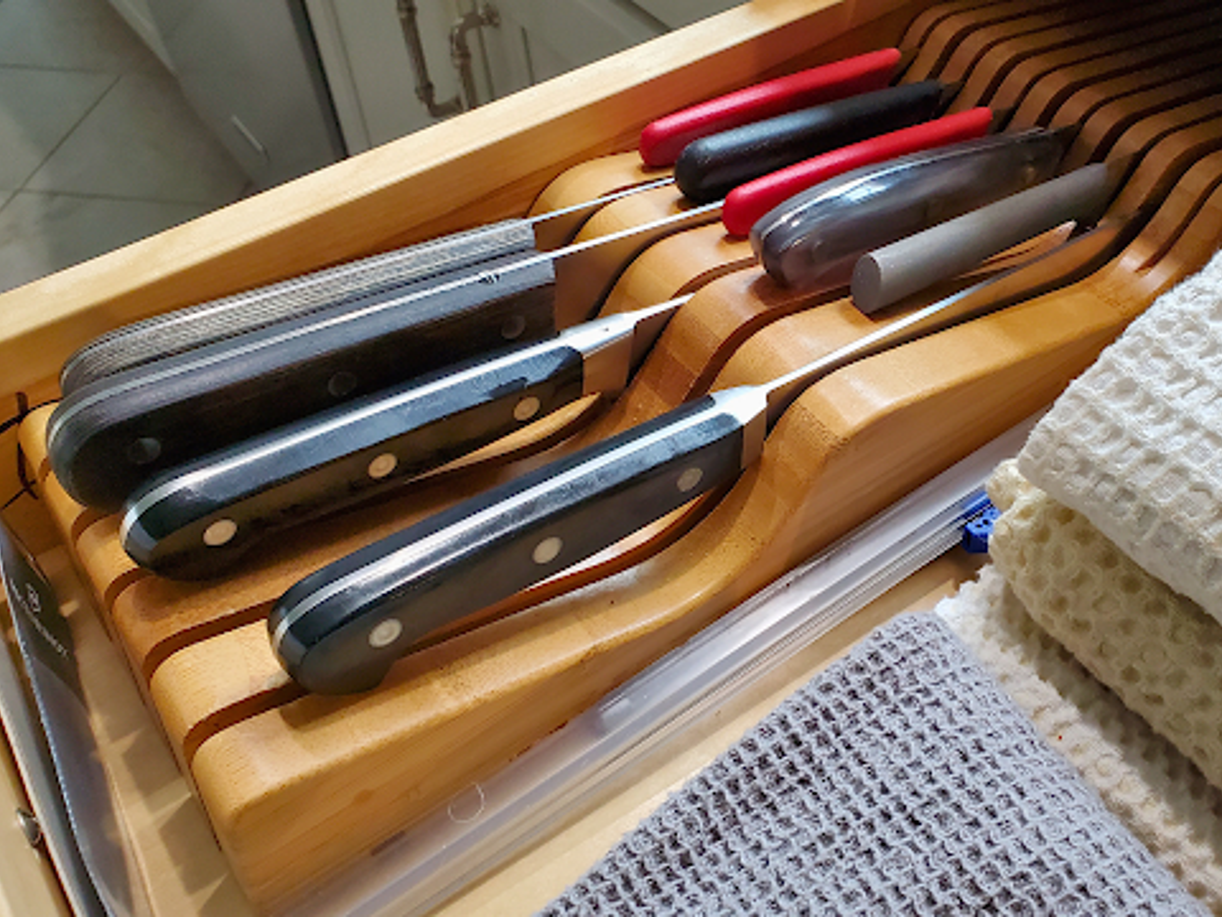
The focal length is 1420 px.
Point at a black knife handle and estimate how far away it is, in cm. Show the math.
Pixel: (283, 375)
Edges: (54, 457), (553, 278)
Apparent size = sqrt((553 - 54)**2 + (457 - 278)**2) = 530 px
True size ~ 11.5 cm
Depth = focal length * true size / apparent size = 1420 * 11.5 / 530 = 30.8 cm
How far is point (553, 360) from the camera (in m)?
0.322
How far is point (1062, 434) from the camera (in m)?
0.278
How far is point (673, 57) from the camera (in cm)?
39.1
